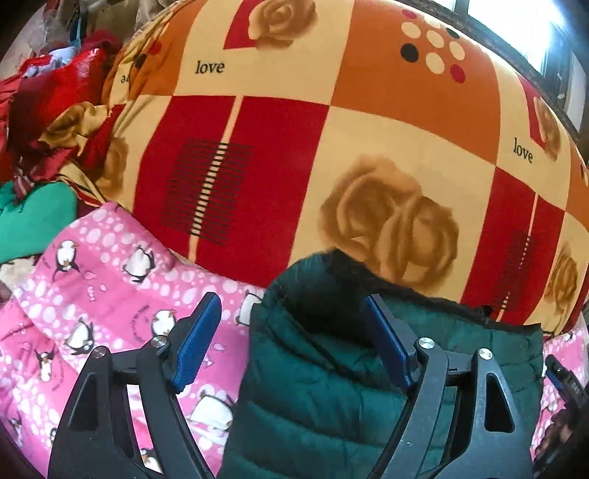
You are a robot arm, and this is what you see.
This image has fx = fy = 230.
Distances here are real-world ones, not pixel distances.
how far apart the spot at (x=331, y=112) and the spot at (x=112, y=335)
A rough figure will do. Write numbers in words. thirty-eight centimetres
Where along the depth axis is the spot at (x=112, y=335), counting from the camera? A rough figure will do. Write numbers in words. eighteen centimetres
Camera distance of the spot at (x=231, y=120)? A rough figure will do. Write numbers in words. twenty-eight centimetres
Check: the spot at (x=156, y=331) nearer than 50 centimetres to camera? yes
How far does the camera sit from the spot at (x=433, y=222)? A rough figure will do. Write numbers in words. twenty-five centimetres
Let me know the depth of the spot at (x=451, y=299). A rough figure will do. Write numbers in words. twenty-six centimetres
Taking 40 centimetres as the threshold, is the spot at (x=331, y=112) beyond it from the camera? no
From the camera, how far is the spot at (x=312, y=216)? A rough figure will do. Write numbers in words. twenty-eight centimetres
